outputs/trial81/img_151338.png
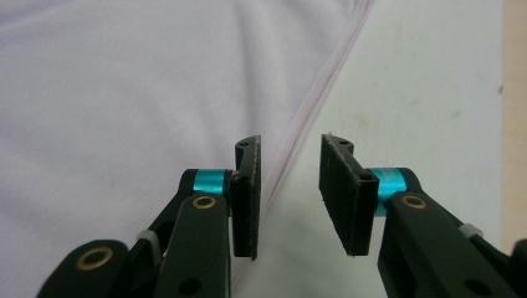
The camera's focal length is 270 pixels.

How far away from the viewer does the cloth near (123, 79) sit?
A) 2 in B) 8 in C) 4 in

B

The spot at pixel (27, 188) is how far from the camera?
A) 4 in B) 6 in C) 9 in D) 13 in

B

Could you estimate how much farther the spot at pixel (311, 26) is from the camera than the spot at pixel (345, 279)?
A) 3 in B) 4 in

B

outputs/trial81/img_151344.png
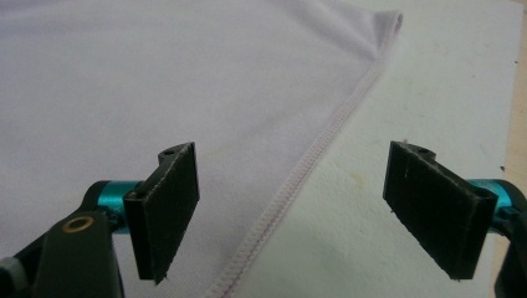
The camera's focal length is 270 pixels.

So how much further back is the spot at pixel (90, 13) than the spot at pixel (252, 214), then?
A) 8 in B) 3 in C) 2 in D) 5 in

D

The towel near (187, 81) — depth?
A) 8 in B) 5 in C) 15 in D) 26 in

A

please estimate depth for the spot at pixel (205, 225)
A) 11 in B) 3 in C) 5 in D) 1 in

C

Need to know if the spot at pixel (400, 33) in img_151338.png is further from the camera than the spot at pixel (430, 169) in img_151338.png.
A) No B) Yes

B

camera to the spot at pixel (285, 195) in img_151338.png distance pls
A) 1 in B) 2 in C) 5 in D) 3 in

C

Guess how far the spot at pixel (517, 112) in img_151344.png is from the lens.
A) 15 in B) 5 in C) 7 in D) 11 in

C

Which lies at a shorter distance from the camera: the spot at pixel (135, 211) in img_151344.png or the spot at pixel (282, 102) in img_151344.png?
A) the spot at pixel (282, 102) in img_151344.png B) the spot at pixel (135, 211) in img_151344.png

B

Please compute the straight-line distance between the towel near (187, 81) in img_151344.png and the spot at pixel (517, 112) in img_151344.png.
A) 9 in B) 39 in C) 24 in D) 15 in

A

